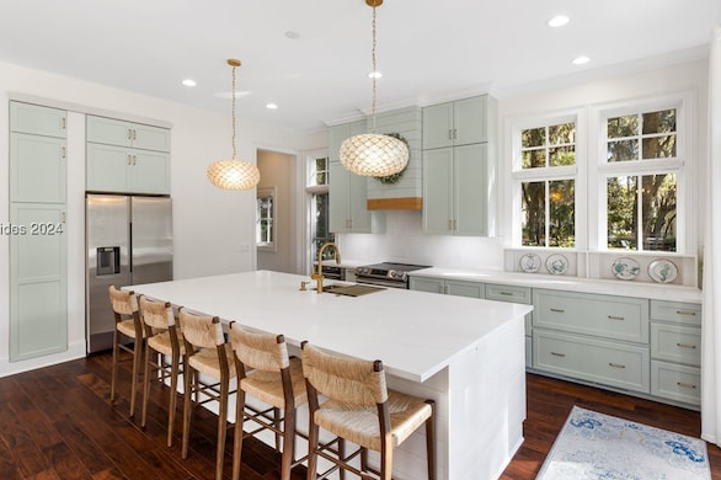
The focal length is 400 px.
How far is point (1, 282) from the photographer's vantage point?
366 centimetres

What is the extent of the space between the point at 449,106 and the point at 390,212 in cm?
157

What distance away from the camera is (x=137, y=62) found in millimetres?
3565

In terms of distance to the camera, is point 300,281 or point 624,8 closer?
point 624,8

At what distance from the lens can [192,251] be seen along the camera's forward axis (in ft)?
16.6

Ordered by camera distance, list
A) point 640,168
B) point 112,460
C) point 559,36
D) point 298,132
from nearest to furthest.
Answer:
point 112,460, point 559,36, point 640,168, point 298,132

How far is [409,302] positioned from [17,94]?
406cm

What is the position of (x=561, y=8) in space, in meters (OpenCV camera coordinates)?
(1.35, -1.55, 2.62)

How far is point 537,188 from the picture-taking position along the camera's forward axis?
4.32m

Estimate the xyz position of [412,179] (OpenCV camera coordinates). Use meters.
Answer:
(0.62, -0.72, 4.66)

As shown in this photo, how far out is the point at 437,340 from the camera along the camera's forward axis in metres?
1.85

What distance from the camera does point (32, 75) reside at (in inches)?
148

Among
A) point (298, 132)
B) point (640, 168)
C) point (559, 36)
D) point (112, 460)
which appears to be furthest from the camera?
point (298, 132)

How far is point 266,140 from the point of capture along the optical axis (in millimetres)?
5844

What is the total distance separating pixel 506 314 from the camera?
233cm

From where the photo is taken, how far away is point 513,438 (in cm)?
245

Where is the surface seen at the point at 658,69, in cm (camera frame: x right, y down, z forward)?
(266, -152, 351)

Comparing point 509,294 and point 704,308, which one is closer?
point 704,308

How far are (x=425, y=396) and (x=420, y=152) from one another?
3.37 metres

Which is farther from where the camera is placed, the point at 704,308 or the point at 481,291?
the point at 481,291

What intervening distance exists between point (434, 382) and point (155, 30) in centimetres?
312

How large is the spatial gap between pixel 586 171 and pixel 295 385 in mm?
3490

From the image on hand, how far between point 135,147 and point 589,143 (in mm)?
4852
